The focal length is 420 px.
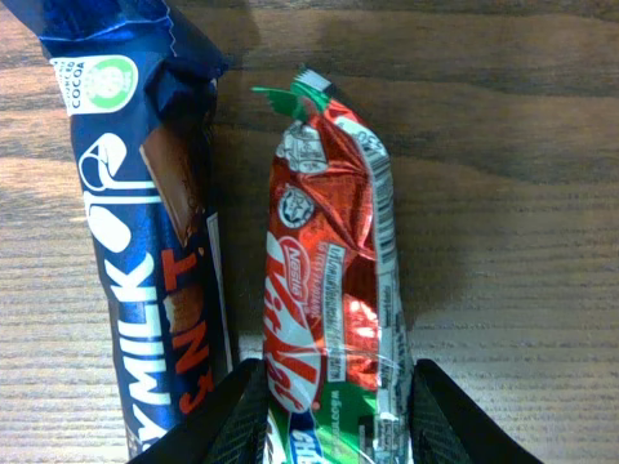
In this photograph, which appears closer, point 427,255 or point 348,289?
point 348,289

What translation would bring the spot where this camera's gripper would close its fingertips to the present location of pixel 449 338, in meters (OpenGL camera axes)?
(0.032, 0.006, -0.012)

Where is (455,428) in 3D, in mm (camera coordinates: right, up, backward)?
(22, -30, -62)

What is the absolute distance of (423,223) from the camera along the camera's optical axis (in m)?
0.101

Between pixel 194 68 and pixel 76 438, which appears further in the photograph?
pixel 76 438

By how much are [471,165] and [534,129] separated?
1.6 cm

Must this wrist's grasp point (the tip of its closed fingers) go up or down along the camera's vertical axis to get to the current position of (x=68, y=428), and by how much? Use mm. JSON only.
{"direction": "down", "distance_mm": 23}

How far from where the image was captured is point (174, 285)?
80 mm

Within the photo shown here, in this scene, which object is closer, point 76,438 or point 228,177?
point 228,177

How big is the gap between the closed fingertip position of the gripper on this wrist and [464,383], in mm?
40

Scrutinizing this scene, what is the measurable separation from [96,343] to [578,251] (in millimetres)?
128

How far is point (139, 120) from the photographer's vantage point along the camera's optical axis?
0.074m

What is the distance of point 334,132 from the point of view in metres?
0.074

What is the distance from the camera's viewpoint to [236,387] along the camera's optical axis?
0.259 ft

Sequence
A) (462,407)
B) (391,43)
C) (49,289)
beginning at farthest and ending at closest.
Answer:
(49,289) > (391,43) > (462,407)

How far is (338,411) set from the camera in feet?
0.264

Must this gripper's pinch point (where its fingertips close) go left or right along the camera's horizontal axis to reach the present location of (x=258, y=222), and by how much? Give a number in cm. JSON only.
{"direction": "left", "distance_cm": 1.7}

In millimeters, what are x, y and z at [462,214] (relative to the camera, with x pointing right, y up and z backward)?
(37, 4, -100)

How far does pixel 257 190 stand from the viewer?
0.339 feet

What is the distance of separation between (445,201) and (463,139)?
0.050ft

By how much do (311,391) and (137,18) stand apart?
0.248ft

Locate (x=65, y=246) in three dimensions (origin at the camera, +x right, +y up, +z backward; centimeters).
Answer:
(-6.3, -0.4, -11.1)

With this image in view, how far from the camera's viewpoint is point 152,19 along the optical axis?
0.076 m

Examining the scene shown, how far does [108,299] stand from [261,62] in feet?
0.199

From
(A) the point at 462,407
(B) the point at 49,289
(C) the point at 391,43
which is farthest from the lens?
(B) the point at 49,289

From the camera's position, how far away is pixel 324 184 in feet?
0.250
